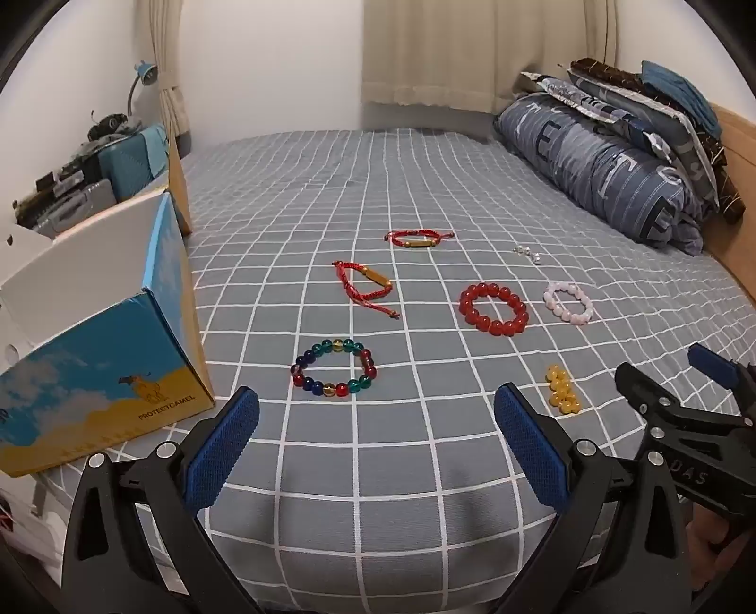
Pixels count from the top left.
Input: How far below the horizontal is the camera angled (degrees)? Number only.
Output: 39
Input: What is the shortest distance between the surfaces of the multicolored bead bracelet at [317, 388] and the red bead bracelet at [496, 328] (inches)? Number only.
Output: 4
